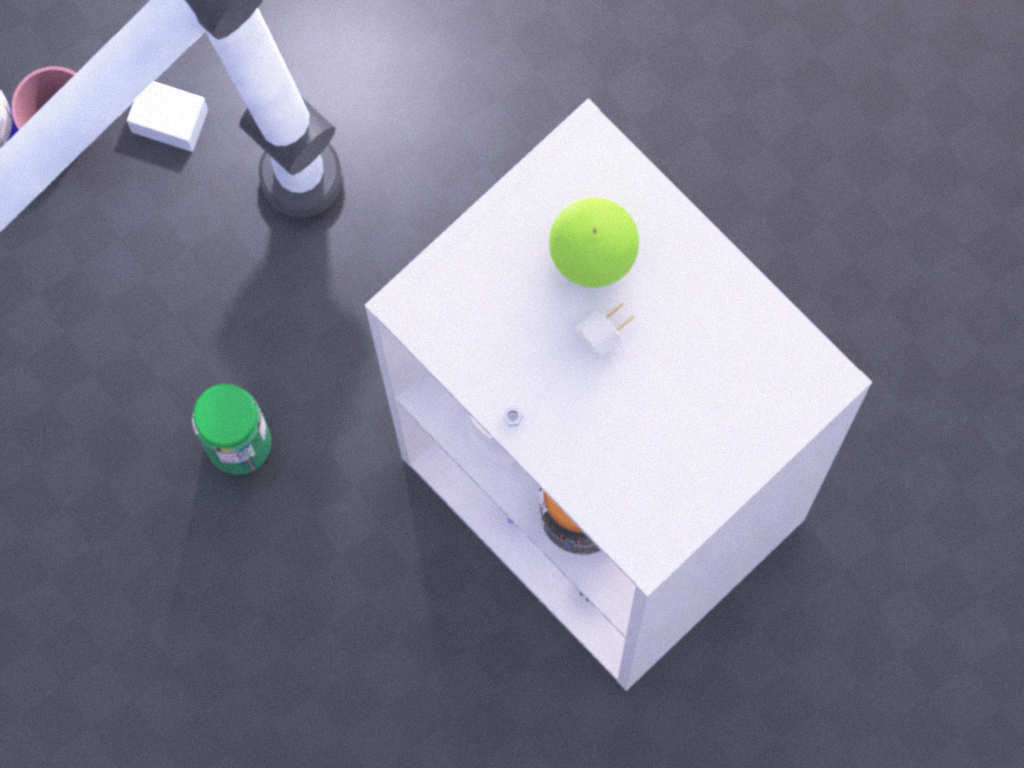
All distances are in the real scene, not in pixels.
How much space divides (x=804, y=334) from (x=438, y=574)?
28.07 inches

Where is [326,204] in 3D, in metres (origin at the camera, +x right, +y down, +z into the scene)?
(-0.178, -0.172, 3.086)

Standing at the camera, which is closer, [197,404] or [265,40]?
[265,40]

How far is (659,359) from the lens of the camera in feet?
7.914

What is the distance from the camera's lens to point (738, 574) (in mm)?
2934

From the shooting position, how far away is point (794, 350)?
2412mm

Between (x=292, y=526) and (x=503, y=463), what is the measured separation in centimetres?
38.6

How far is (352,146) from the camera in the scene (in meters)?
3.115

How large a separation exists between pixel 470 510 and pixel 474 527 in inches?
0.66

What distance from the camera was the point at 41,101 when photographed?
309.9 centimetres

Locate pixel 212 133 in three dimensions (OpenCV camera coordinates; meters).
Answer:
(-0.291, -0.243, 3.119)

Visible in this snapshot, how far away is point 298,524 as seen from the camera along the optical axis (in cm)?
304.1

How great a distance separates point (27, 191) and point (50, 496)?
596mm

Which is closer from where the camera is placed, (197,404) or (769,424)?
(769,424)

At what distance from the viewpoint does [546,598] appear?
301.1 centimetres

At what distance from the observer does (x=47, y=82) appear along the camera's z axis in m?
3.075

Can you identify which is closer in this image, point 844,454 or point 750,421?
point 750,421

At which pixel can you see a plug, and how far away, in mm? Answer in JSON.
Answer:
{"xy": [600, 332], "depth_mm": 2391}

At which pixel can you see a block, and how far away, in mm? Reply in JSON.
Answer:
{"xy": [168, 116], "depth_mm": 3079}
